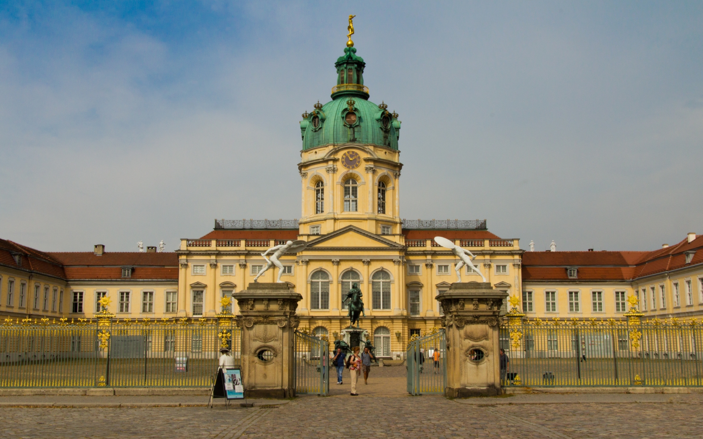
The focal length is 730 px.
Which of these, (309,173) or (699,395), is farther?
(309,173)

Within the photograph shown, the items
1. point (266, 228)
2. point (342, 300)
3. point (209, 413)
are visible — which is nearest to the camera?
point (209, 413)

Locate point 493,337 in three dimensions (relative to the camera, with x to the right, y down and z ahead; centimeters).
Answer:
(442, 369, 2281)

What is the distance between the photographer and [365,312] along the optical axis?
6350 centimetres

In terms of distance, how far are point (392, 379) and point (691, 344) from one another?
21736 mm

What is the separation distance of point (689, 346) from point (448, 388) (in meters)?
12.5

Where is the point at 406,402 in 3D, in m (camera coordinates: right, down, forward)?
(1.70, 5.63, 22.48)

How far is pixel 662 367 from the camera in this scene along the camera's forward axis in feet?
118

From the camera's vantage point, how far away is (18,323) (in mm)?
57594

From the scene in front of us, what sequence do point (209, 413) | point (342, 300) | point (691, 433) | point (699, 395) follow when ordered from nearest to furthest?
point (691, 433)
point (209, 413)
point (699, 395)
point (342, 300)

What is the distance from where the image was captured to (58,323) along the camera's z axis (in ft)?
209

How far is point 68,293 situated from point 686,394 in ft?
199

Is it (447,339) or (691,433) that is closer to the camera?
(691,433)

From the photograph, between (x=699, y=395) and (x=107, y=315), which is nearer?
(x=699, y=395)

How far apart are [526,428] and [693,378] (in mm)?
13608

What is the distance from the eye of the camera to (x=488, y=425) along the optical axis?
17.3 metres

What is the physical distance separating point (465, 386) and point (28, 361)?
15903mm

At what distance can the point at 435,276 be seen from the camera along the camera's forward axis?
67.6m

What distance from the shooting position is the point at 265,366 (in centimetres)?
2272

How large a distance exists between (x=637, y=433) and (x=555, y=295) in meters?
56.0

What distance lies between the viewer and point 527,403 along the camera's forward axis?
21625 mm

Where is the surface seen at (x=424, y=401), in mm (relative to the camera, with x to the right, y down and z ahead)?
(2240, 5596, 22453)

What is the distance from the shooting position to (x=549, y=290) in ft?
230
